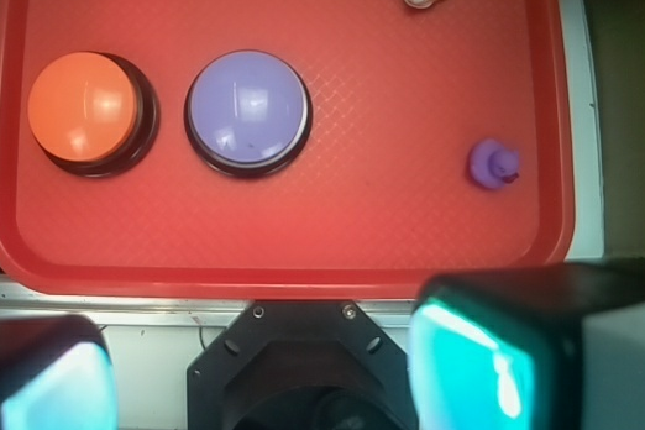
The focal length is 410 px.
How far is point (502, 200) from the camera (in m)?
0.291
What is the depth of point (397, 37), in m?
0.296
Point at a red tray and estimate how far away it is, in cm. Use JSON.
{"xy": [261, 248], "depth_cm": 28.5}
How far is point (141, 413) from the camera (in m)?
0.281
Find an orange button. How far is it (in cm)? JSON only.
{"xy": [83, 109], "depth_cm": 25.1}
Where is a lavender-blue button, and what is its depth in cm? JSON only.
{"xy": [246, 109], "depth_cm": 25.9}
